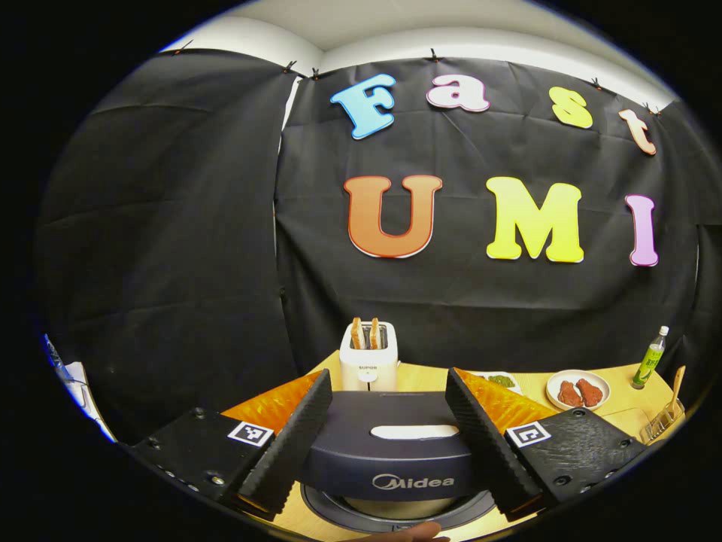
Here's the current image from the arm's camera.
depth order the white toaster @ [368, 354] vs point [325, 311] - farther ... Point [325, 311].
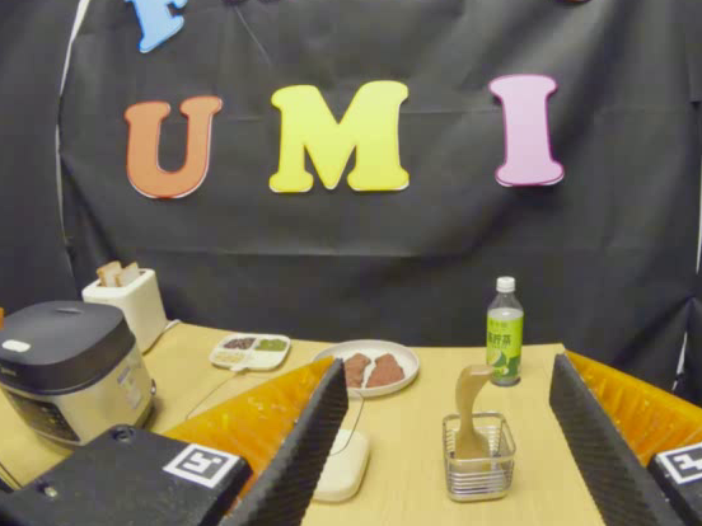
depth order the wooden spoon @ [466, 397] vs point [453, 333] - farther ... Point [453, 333].
